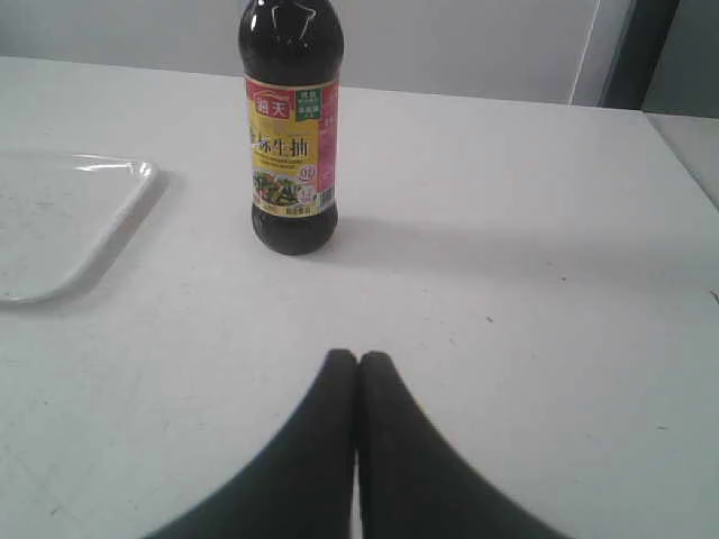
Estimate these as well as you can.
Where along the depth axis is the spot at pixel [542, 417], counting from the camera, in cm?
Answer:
about 30.6 cm
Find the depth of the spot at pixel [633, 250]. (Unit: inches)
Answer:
about 17.3 in
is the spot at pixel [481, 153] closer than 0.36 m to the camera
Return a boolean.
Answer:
false
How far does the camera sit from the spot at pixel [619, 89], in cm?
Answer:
about 104.9 cm
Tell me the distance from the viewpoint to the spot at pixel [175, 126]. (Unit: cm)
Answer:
about 58.4 cm
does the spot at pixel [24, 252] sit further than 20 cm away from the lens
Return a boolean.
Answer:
true
